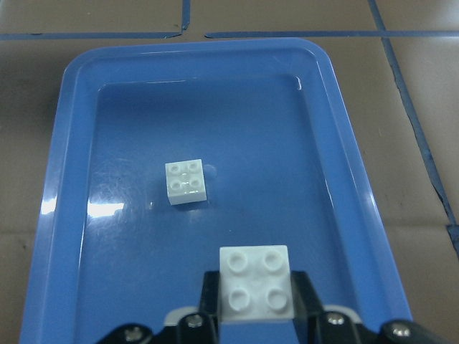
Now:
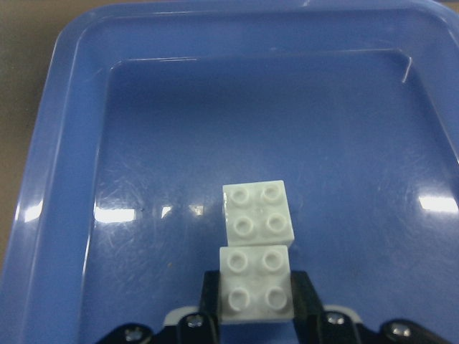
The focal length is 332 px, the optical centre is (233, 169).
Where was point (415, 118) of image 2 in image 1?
[295, 119]
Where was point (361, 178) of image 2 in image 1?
[255, 157]
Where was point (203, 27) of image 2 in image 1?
[159, 62]
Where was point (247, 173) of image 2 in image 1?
[184, 156]
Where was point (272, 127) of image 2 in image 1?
[203, 127]
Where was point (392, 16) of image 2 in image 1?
[284, 52]
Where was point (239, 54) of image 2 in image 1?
[185, 78]
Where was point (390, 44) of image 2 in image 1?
[286, 69]
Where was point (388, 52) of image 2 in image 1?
[285, 75]
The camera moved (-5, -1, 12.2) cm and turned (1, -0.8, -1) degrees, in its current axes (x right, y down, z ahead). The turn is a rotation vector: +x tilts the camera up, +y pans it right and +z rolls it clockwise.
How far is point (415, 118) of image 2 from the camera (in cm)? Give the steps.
In image 1: (295, 119)
Lens distortion: small
Corrected for the turn = (295, 119) rotated by (-1, 0.8, 1) degrees = (300, 126)
Shift in x = 300 − 415 = -115 px
Pixels from centre = 300 − 233 = 67 px
Depth = (focal length × move right − pixels from centre × move ahead) ÷ shift = (332 × (-5) − 67 × 12.2) ÷ (-115) = (-1660 − 817.4) ÷ (-115) = -2477.4 ÷ (-115) = 21.5 cm
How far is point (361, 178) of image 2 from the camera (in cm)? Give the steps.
In image 1: (255, 157)
Lens distortion: small
Corrected for the turn = (255, 157) rotated by (-1, 0.8, 1) degrees = (260, 163)
Shift in x = 260 − 361 = -101 px
Pixels from centre = 260 − 233 = 27 px
Depth = (focal length × move right − pixels from centre × move ahead) ÷ shift = (332 × (-5) − 27 × 12.2) ÷ (-101) = (-1660 − 329.4) ÷ (-101) = -1989.4 ÷ (-101) = 19.7 cm
